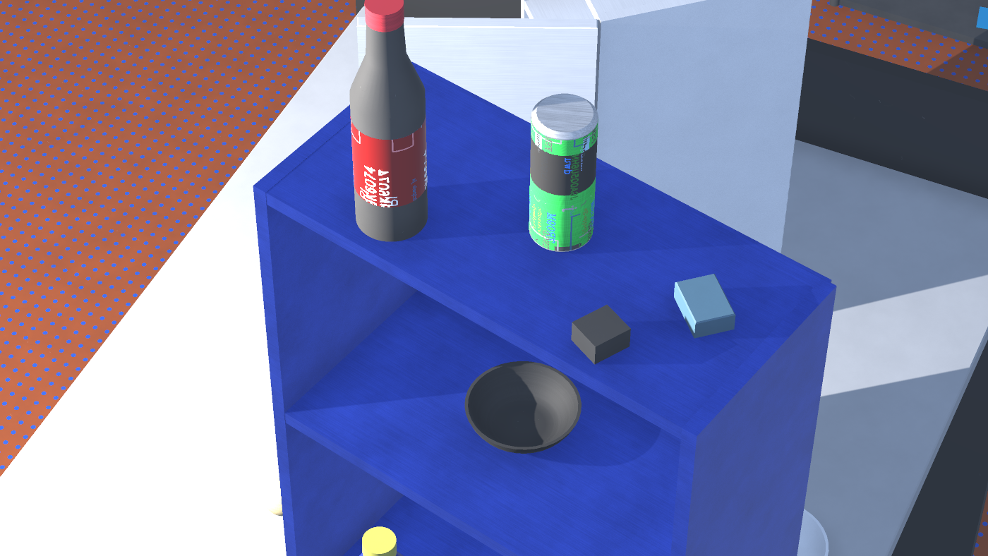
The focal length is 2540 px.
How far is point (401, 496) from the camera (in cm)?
262.7
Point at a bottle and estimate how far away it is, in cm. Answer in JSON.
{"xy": [388, 130], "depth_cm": 200.1}
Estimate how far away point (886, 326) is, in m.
2.815
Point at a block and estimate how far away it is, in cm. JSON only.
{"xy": [704, 305], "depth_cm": 201.7}
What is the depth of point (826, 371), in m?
2.768
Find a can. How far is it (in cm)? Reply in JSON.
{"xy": [562, 171], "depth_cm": 201.2}
